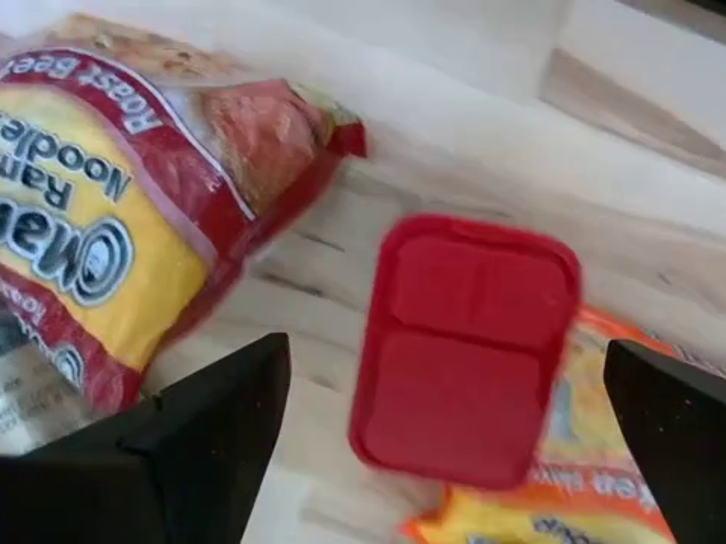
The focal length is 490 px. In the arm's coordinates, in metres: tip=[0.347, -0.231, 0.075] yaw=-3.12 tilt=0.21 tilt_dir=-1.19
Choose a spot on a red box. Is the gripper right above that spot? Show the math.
Red box: at (462, 351)
Where the gripper would land: (452, 349)
Offset right in the image ≈ 0.003 m
Offset up in the image ≈ 0.000 m
Image right, in the arm's axes = (cos(yaw), sin(yaw)) = (cos(-3.12), sin(-3.12)) = (-1.000, -0.022)
Image up, in the arm's axes = (-sin(yaw), cos(yaw)) = (0.022, -1.000)
Move = offset right · image right + offset up · image up = 0.003 · (-1.000, -0.022) + 0.000 · (0.022, -1.000) = (-0.003, 0.000) m
Target = tip + move = (0.347, -0.231) + (-0.003, 0.000) = (0.344, -0.231) m
Length of the move = √((-0.003)² + 0.000²) = 0.003 m
Lined up (within 0.02 m)? 0.003 < 0.02, so yes
